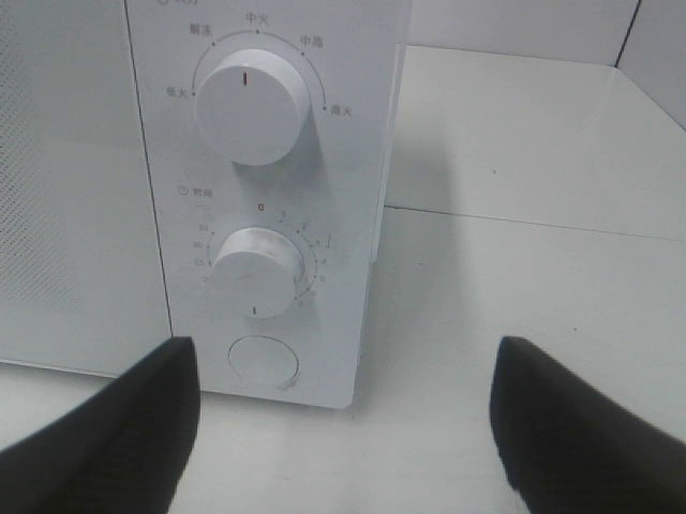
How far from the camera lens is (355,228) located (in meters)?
0.222

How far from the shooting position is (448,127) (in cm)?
69.9

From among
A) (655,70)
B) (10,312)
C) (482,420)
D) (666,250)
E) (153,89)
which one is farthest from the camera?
(655,70)

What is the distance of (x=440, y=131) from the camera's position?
0.685 m

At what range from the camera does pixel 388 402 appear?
311 millimetres

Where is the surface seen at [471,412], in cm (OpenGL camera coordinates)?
(7.3, -10.1, -30.9)

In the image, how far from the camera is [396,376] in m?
0.328

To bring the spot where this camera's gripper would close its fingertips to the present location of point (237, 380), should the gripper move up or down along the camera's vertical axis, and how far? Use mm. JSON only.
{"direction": "down", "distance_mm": 44}

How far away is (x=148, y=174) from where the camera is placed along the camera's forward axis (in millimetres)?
221

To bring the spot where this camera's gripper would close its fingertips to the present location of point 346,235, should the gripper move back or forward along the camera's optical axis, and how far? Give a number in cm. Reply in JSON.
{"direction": "forward", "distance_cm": 10.4}

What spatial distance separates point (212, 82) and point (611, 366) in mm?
307

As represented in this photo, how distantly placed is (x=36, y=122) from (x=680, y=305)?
0.437 meters

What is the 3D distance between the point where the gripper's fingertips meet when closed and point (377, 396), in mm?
204

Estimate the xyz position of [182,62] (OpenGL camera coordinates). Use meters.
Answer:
(-0.058, 0.063, -0.194)

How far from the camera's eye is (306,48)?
0.609 feet

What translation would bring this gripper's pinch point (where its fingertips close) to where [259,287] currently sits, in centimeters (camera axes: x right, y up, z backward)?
(-3.5, 1.0, -10.2)

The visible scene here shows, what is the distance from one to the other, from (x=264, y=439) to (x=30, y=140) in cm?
18.1

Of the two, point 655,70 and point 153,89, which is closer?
point 153,89

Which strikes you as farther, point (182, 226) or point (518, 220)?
point (518, 220)

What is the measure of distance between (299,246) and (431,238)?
0.256 metres

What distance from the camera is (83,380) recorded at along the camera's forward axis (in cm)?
30.7

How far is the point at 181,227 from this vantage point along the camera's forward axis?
9.17 inches

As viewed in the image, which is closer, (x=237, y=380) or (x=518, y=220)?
(x=237, y=380)

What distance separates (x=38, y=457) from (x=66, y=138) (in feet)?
0.584

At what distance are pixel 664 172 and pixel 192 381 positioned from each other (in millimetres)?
653

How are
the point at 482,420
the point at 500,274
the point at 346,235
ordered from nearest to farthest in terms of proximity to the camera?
the point at 346,235
the point at 482,420
the point at 500,274

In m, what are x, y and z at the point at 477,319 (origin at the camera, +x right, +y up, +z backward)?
(0.095, -0.058, -0.379)
